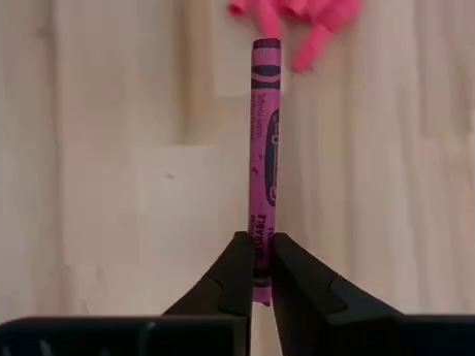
(1) Please tell me the depth of the magenta crayon at (265, 78) as seen from the camera.
Solution: Somewhere near 3.7 in.
(2) How much does the magenta crayon at (265, 78) measure along its longest side?
Solution: It's 3.0 in long.
